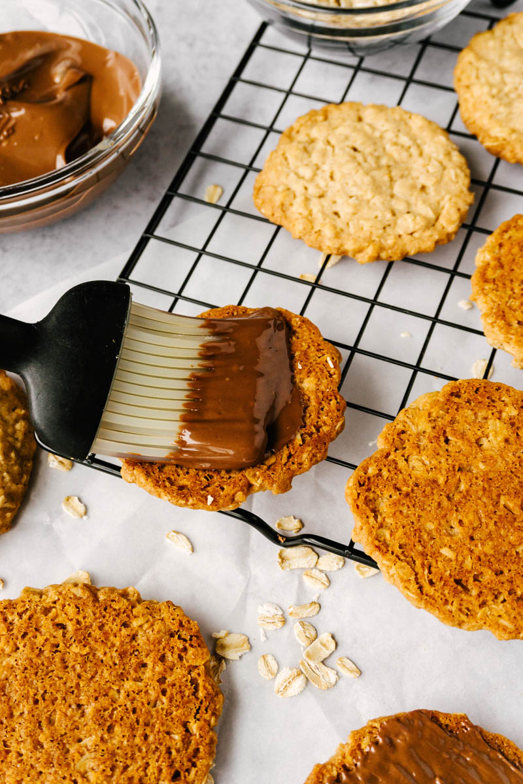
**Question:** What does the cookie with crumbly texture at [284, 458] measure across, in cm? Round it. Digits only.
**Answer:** 7

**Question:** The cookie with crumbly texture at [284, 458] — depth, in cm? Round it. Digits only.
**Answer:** 33

